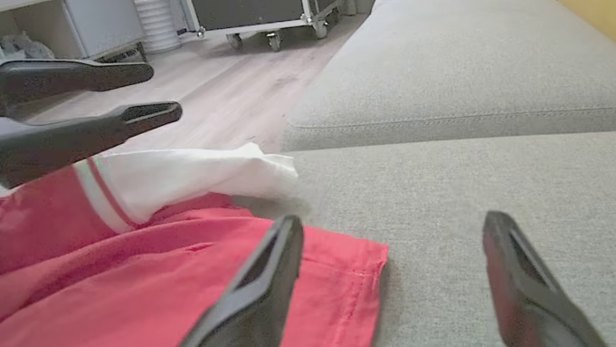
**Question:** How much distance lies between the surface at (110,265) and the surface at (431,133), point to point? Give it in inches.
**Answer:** approximately 16 in

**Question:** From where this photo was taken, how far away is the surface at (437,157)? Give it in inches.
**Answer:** approximately 15 in

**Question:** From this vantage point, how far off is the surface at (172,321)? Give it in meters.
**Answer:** approximately 0.21 m

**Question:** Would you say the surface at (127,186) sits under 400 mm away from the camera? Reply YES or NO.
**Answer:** YES

